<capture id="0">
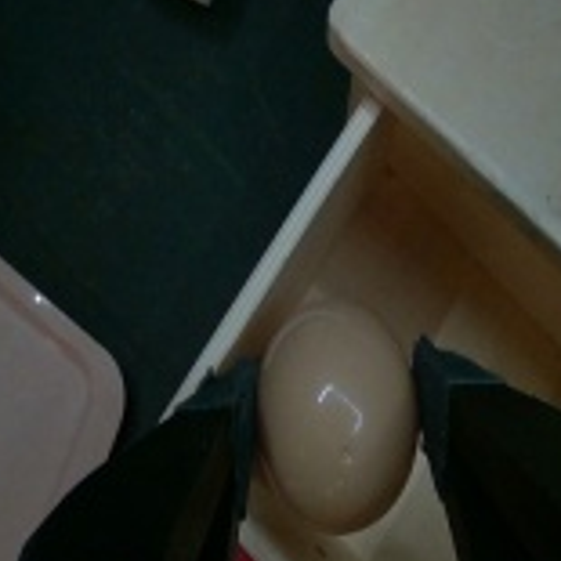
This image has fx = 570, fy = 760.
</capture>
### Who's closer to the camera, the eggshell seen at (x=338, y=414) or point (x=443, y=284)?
The closer one is the eggshell seen at (x=338, y=414).

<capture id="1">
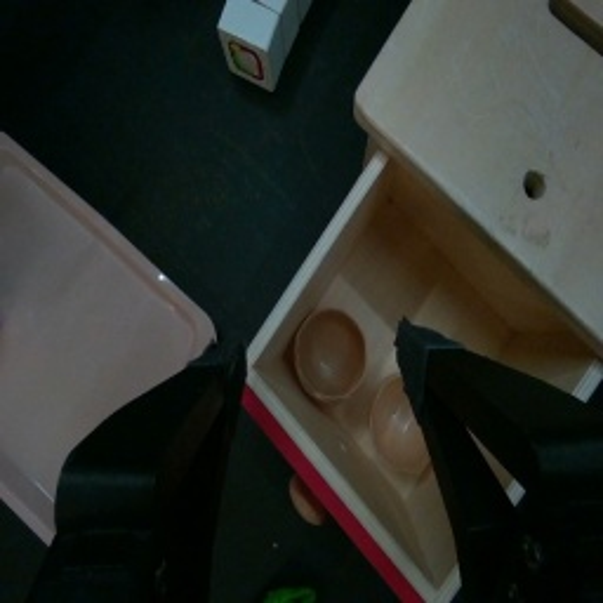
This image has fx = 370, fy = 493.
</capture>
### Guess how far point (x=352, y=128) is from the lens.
Close to 26.0 centimeters.

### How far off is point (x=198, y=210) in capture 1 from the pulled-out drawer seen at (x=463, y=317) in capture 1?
About 18.5 centimeters apart.

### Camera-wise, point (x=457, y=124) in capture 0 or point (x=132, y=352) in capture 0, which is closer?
Point (x=457, y=124) in capture 0, I think.

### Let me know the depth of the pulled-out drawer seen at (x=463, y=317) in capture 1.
I'd say 23.4 centimeters.

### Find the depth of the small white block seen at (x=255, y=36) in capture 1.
It's 23.1 centimeters away.

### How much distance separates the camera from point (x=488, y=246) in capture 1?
Close to 14.5 centimeters.

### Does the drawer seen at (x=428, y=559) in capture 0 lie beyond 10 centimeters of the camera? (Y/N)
Y

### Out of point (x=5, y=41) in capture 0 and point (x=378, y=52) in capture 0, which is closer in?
Looks like point (x=378, y=52) in capture 0.

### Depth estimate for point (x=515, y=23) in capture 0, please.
Its depth is about 14.9 centimeters.

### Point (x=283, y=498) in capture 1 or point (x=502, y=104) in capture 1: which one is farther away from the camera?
Point (x=283, y=498) in capture 1 is the more distant one.

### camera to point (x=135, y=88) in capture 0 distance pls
The camera is 26.8 centimeters from point (x=135, y=88) in capture 0.

